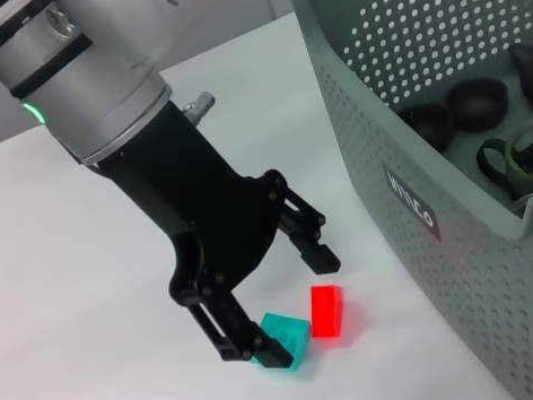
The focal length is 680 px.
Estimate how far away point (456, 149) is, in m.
0.515
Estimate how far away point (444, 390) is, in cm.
37.3
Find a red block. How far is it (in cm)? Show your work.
Pixel: (328, 303)
Endpoints: (326, 286), (326, 337)
Size in pixels = 337 - 286 = 51 px
True size ≈ 3.0 cm
Depth = focal length · true size / size in pixels = 680 · 3.0 / 51 = 40.0 cm
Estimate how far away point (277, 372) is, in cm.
40.9
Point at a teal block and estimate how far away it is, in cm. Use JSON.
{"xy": [293, 331], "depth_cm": 41.2}
